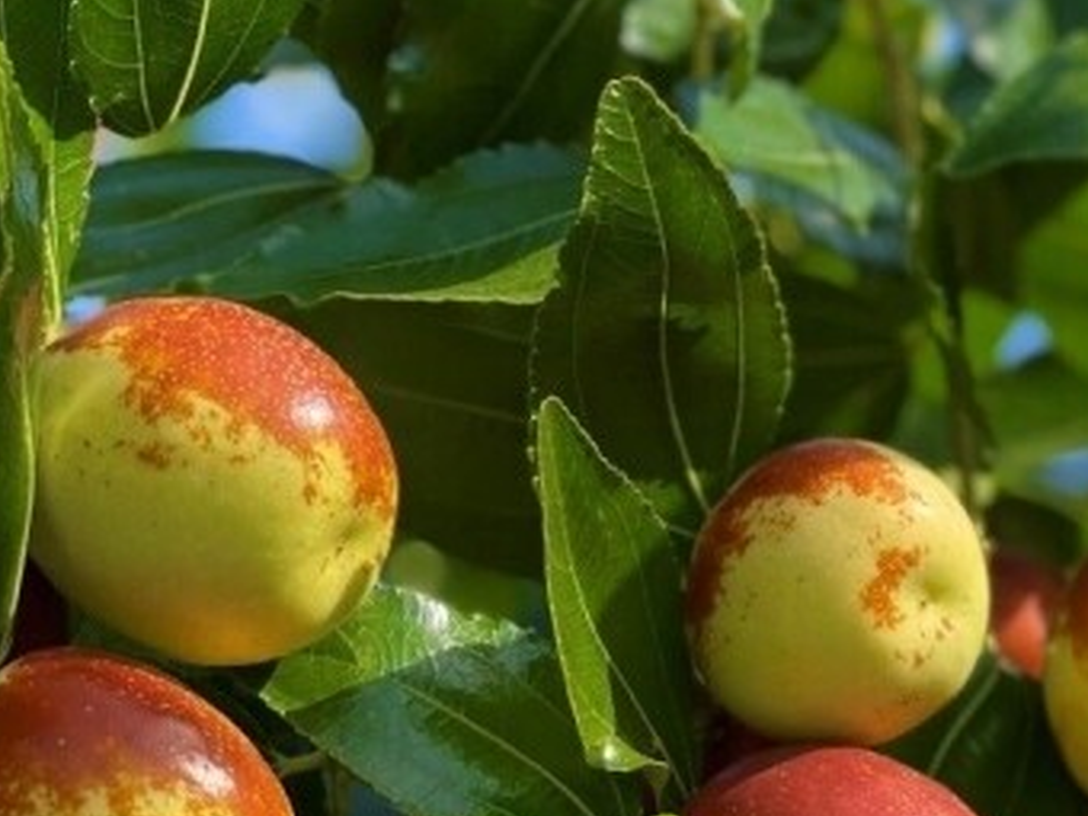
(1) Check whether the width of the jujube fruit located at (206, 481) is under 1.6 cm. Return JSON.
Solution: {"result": false}
